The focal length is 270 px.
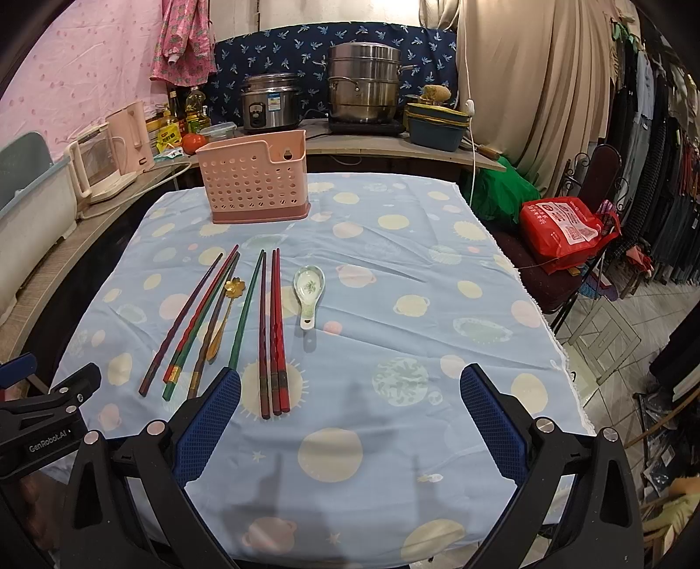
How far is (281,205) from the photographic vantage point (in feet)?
1.401

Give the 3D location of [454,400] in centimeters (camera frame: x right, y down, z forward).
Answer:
(9.2, 9.5, 21.9)

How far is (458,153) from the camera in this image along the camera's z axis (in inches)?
30.40

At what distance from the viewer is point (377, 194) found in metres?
0.517

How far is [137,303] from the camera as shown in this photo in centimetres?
29.6

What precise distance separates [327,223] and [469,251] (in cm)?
22.7

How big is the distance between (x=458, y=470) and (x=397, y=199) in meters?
0.465

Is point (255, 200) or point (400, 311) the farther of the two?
point (255, 200)

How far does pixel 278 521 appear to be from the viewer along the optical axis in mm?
143

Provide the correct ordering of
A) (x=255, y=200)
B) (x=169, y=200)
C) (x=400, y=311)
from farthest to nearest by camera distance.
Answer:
(x=169, y=200)
(x=255, y=200)
(x=400, y=311)

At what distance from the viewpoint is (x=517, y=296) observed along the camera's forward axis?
0.316m

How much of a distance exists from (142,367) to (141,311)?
3.82 inches

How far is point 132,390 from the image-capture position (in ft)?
0.676

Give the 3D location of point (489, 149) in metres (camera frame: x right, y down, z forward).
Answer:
(0.495, -0.520, 0.782)

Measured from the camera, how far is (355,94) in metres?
0.745

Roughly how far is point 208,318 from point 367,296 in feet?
0.619

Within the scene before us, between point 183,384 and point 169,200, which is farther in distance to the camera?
point 169,200
